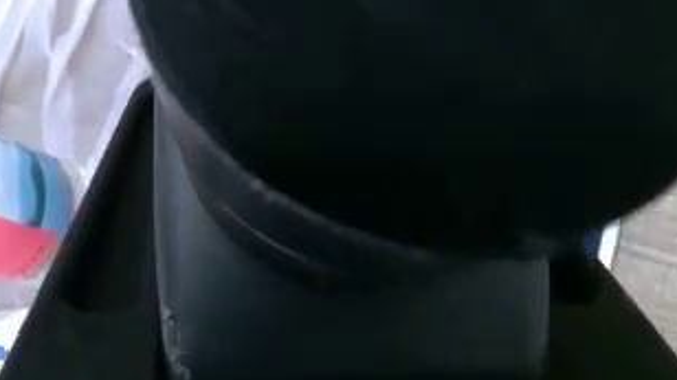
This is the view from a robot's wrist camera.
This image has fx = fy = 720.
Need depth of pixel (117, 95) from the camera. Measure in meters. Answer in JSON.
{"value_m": 0.328}
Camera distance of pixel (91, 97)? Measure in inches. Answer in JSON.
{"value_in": 13.0}
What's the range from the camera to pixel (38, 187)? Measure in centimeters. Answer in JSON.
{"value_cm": 25.7}
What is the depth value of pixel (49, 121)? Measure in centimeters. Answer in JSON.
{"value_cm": 33.5}
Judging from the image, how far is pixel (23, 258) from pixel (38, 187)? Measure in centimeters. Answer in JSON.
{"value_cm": 2.7}
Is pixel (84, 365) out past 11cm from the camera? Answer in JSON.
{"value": false}
